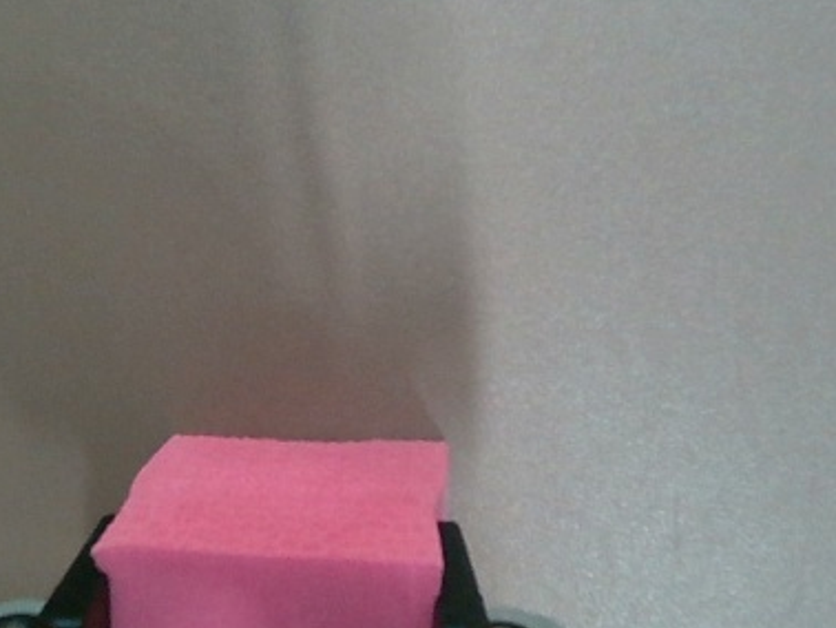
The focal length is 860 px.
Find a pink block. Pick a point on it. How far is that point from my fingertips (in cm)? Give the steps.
Where the fingertips would meet: at (280, 592), depth ≈ 16.4 cm
Pink block: at (270, 567), depth ≈ 12.7 cm
Forward = object depth - fingertip depth = 12.7 - 16.4 = -3.7 cm
Right of the fingertips ≈ 0.1 cm
Down from the fingertips ≈ -1.8 cm
Straight-line distance = √(forward² + right² + down²) = √((-3.7)² + 0.1² + (-1.8)²) = 4.1 cm
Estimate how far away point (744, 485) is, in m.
0.18
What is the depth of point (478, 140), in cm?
17.6
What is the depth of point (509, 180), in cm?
17.6
